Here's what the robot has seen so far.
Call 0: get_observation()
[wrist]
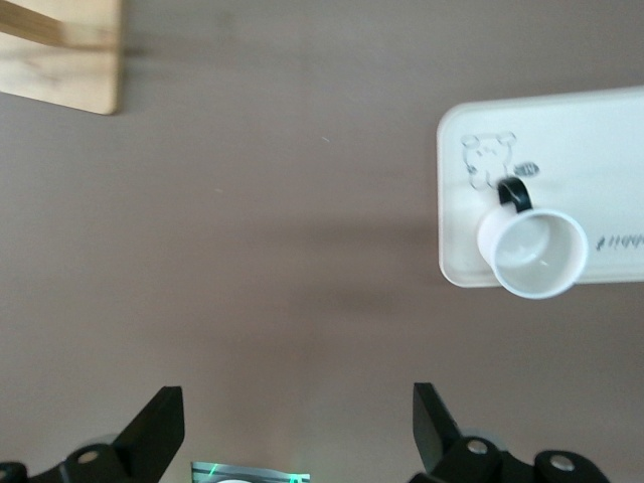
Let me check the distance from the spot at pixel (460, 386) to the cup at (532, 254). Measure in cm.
about 20.7 centimetres
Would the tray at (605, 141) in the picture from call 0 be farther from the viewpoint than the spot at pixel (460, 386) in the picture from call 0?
no
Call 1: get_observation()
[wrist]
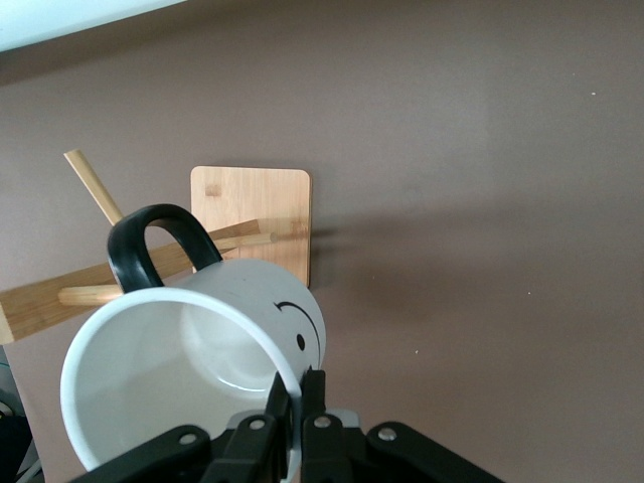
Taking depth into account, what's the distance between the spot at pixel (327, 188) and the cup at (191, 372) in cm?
about 31.1 centimetres
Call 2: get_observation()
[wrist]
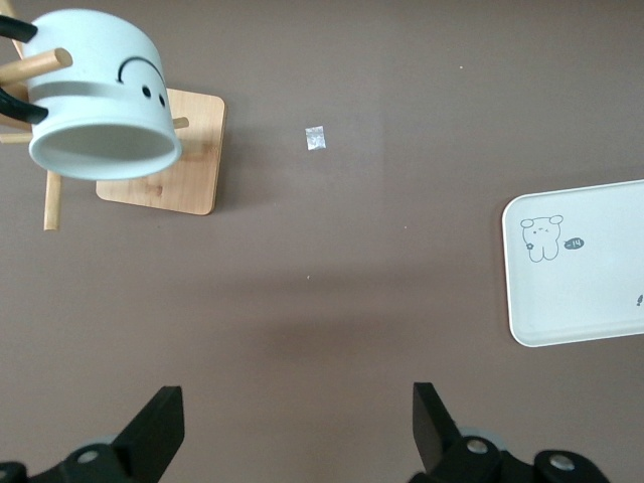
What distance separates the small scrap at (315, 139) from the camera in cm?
about 53.2 centimetres
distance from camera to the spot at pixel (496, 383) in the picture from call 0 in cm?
about 53.3 centimetres
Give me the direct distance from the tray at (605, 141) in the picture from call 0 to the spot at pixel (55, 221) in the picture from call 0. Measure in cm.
about 70.8 centimetres
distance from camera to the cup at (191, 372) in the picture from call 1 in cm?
about 22.0 centimetres
